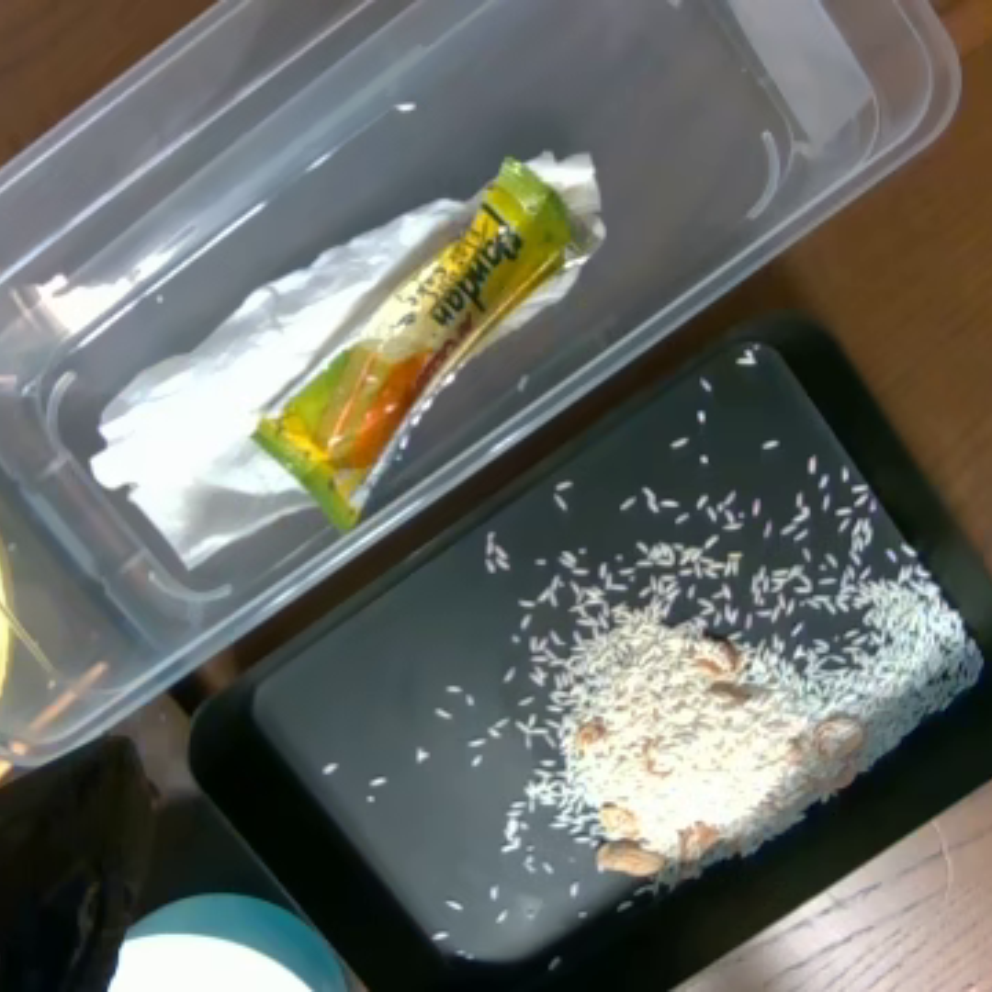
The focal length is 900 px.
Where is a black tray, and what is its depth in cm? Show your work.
Pixel: (387, 855)
Endpoints: (480, 507), (763, 928)
Span in the image = √((763 - 480)² + (928 - 507)²) = 507 px
Actual span ≈ 20.1 cm
Depth = focal length · actual span / span in the image = 900 · 20.1 / 507 = 35.7 cm
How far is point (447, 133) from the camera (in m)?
0.323
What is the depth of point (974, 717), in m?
0.353
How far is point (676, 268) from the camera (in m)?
0.332
